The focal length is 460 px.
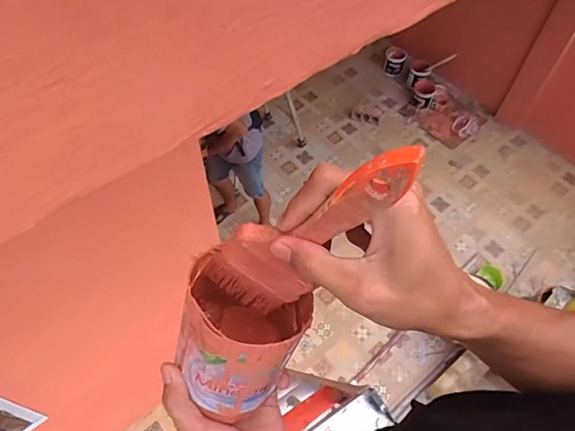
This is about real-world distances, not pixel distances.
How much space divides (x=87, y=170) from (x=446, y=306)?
8.10 inches

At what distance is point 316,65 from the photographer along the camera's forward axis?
0.280 m

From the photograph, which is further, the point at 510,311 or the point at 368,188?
the point at 510,311

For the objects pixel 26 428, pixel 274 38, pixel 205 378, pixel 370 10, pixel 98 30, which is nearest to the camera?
pixel 98 30

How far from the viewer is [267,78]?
26.1cm

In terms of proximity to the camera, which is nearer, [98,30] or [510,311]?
[98,30]

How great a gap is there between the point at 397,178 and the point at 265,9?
0.344ft

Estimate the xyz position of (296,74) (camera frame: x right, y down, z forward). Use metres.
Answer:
(0.005, -0.084, 0.274)

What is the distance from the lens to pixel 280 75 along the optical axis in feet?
0.868

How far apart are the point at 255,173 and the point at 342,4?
250.5 cm

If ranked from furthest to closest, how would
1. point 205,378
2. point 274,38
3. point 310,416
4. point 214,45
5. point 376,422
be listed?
1. point 310,416
2. point 376,422
3. point 205,378
4. point 274,38
5. point 214,45

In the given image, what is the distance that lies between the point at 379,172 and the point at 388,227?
0.154 ft

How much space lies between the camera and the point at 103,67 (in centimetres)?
18.6

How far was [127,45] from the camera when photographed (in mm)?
186

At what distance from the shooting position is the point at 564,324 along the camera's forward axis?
35.1cm

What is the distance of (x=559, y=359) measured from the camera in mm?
332

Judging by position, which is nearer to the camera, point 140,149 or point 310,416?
point 140,149

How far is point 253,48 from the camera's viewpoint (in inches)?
9.43

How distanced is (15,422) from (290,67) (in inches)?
78.47

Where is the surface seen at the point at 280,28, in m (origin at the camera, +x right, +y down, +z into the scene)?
(-0.004, -0.098, 0.242)

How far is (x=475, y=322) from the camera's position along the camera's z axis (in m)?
0.279

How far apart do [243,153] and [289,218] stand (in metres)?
2.394

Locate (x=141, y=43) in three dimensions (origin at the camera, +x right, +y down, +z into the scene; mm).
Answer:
(-60, -71, 190)
